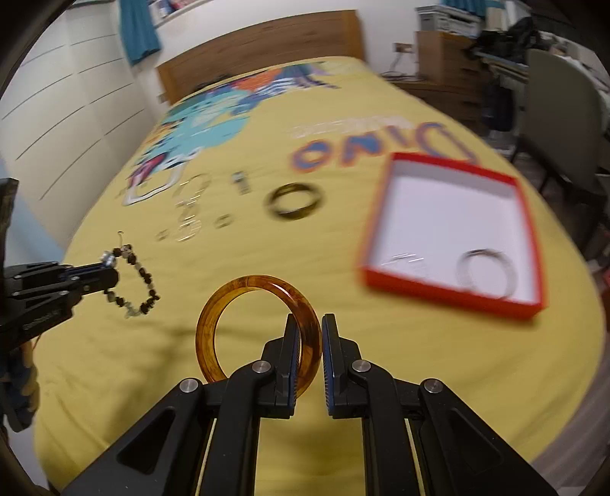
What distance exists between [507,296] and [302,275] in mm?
234

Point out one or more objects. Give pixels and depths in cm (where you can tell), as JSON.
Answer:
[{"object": "red tray", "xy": [449, 295], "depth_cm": 18.8}, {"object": "dark bangle", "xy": [295, 206]}, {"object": "amber bangle", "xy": [213, 324]}, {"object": "silver bangle", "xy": [485, 272]}]

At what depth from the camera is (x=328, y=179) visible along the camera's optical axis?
349 mm

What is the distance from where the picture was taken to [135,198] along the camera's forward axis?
0.499 meters

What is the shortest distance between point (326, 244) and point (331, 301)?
0.075m

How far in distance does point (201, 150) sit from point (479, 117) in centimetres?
187.9

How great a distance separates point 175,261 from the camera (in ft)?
1.022

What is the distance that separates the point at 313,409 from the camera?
0.165 metres

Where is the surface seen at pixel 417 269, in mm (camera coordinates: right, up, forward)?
(114, -10, 234)

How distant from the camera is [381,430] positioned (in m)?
0.050

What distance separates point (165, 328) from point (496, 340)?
367 millimetres

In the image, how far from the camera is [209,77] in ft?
4.114

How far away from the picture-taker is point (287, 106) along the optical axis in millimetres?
681

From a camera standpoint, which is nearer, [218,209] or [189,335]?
[189,335]

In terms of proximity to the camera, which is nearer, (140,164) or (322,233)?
(322,233)

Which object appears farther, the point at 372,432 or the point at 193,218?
the point at 193,218

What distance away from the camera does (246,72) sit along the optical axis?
1.268m

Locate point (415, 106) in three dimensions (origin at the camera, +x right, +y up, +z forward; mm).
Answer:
(318, 468, 550)
